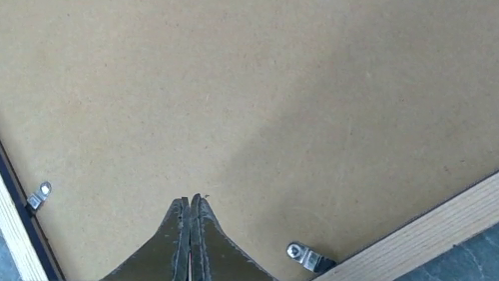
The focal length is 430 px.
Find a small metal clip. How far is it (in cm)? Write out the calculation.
Pixel: (304, 256)
Endpoints: (287, 247), (328, 269)
Size in pixels = √((328 - 287)² + (269 - 247)²) = 47 px
True size ≈ 2.0 cm
Depth = focal length · true size / size in pixels = 430 · 2.0 / 47 = 18.3 cm
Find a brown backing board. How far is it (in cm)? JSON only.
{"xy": [307, 69], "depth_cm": 20.0}
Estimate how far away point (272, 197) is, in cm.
20.0
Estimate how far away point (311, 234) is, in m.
0.192
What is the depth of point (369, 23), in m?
0.192
